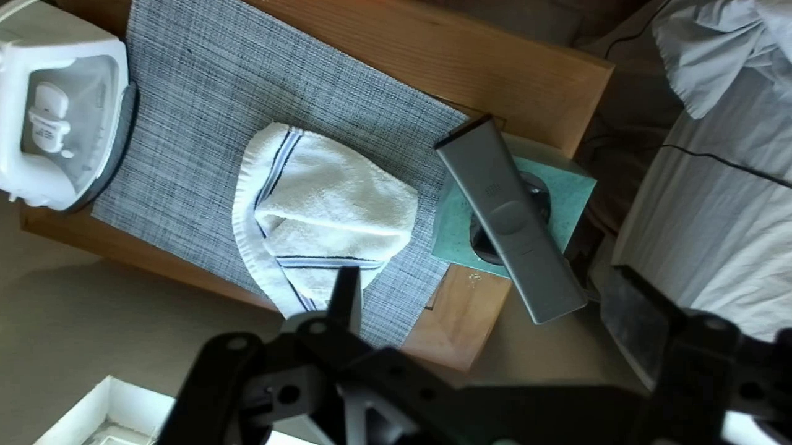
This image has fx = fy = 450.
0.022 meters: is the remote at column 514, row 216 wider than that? Yep
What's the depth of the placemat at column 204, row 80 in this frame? 0.518 meters
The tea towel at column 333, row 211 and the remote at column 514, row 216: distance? 0.227 meters
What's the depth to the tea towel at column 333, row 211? 0.537 meters
